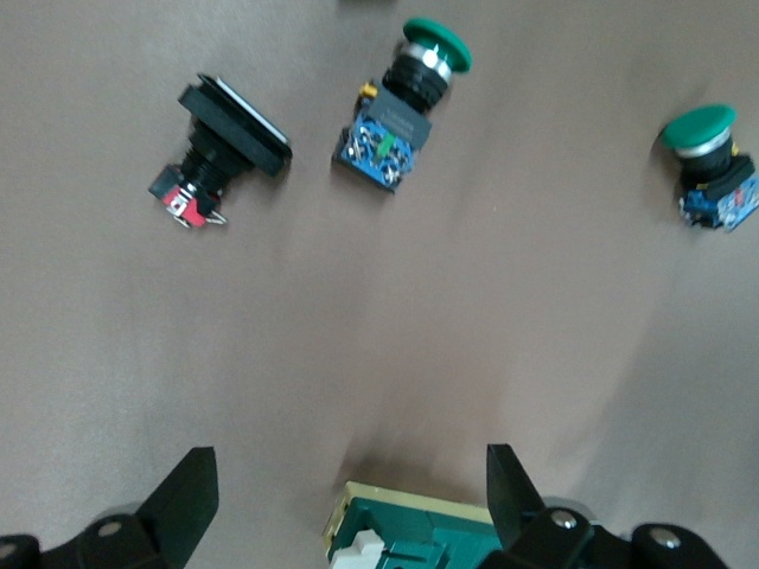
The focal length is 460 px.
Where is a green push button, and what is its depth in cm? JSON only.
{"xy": [425, 32], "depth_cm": 21.0}
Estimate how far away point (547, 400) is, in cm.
32.3
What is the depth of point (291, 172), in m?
0.24
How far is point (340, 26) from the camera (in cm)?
22.7
